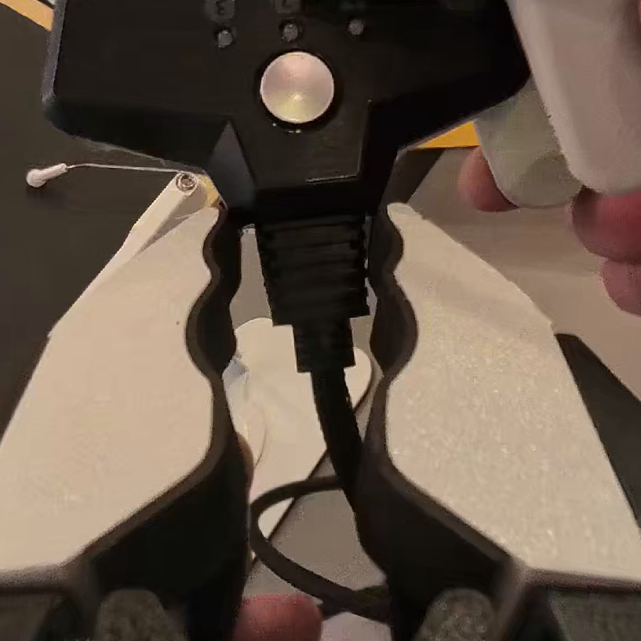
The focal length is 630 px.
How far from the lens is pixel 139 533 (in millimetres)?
67

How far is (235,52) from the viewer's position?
0.12m

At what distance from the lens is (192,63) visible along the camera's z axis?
0.400 feet

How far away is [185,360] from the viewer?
87 millimetres

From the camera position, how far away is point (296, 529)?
0.40 m

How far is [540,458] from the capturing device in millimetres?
76
